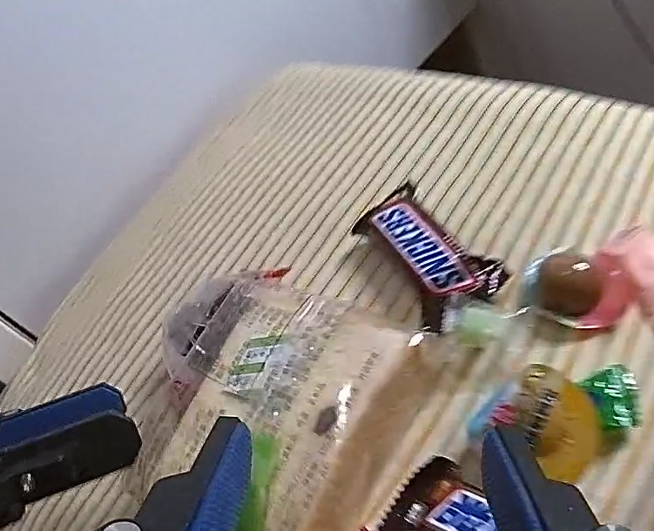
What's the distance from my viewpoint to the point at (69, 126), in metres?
0.344 metres.
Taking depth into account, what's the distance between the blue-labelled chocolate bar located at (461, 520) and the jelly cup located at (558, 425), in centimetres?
4.3 centimetres.
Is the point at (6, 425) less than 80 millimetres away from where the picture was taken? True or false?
False.
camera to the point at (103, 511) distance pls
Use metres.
0.214 metres.
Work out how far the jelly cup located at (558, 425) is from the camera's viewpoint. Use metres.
0.144 metres.
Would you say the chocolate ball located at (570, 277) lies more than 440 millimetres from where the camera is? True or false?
False.
